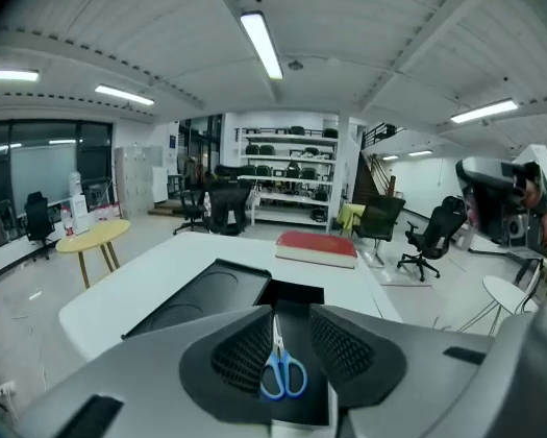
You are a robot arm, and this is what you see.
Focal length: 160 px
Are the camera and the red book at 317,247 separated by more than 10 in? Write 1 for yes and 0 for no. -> 1
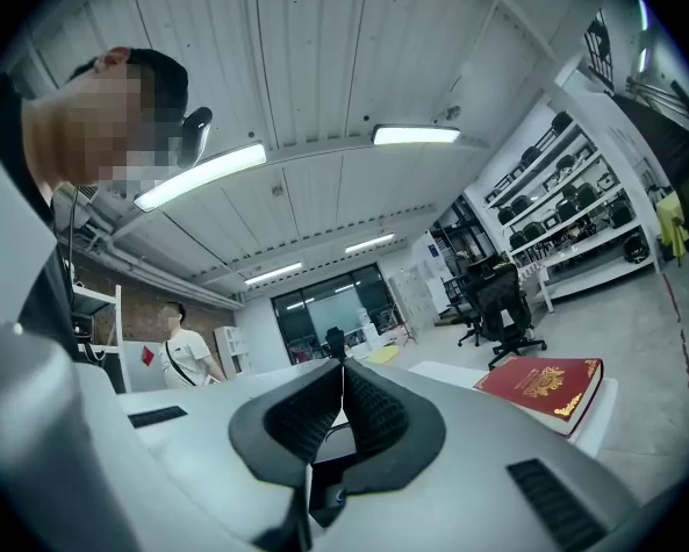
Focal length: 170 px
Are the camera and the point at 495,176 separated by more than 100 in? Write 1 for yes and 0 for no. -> 1
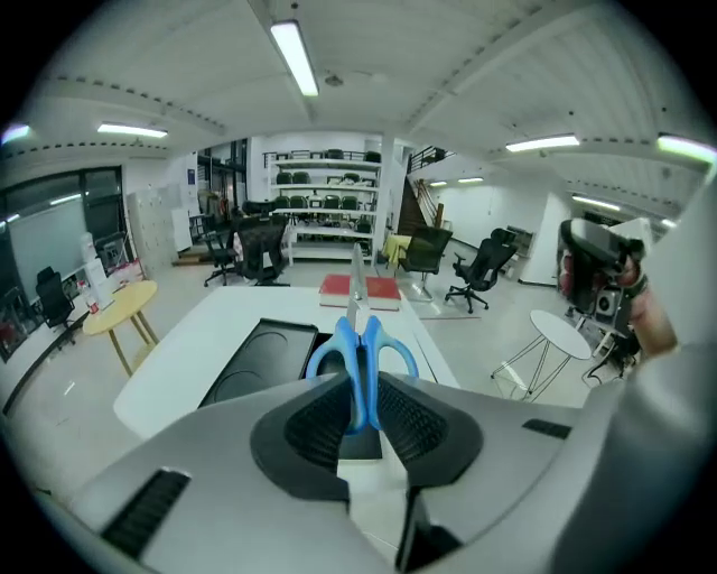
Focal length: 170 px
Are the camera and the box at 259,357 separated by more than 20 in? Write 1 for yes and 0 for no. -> 0
